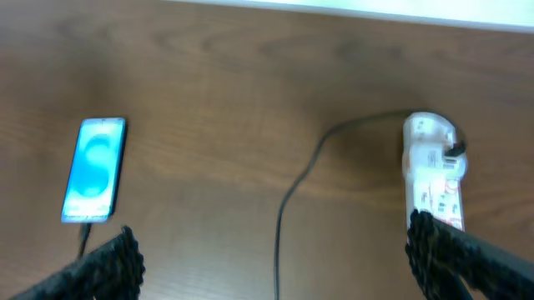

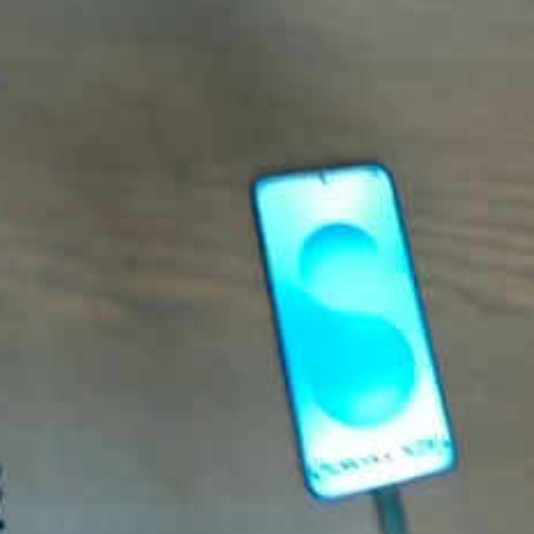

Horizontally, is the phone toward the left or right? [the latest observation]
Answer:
right
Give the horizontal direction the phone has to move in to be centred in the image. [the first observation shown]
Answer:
right
